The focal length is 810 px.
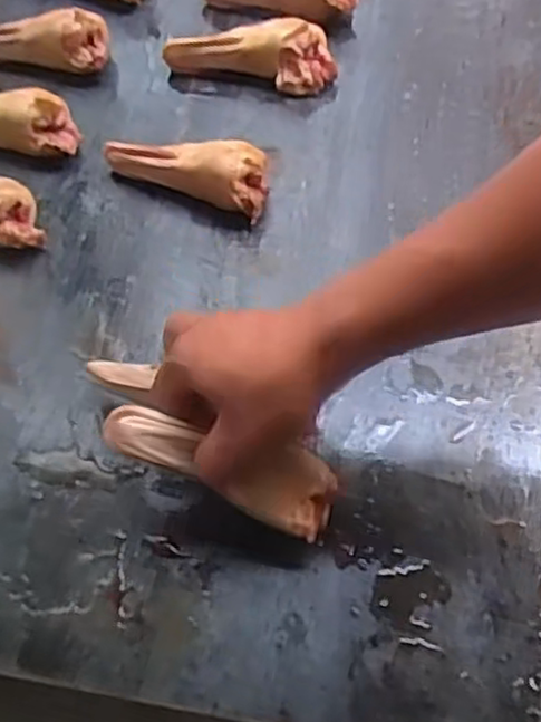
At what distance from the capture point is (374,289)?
0.36m

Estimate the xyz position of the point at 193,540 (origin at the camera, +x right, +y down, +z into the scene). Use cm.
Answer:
(-4.6, 10.6, 47.6)

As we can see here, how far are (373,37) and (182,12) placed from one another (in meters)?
0.17

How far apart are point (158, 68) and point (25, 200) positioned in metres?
0.18

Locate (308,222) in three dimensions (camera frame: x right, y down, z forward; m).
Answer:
(0.028, -0.101, 0.594)

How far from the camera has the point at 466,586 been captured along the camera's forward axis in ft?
1.49

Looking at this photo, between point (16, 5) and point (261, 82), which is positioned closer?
point (261, 82)

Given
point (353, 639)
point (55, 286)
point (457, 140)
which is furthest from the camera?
point (457, 140)

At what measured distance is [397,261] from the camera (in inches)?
14.07

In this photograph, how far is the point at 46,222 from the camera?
59.7 centimetres

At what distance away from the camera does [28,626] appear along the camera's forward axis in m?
0.45

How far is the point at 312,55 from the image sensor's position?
640mm

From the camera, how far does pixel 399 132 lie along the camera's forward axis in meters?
0.64

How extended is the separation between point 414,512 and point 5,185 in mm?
357

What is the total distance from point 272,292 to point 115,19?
318mm

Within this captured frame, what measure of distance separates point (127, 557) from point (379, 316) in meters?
0.22

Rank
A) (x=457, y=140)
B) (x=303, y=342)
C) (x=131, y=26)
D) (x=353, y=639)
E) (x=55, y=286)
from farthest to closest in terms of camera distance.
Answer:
(x=131, y=26) > (x=457, y=140) > (x=55, y=286) > (x=353, y=639) > (x=303, y=342)

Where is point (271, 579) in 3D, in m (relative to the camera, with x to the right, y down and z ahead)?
(0.001, 0.126, 0.461)

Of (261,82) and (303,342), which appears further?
(261,82)

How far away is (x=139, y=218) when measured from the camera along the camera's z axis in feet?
1.96

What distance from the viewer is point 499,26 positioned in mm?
696

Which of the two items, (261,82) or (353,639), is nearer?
(353,639)

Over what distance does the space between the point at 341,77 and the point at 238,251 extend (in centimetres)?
18.4
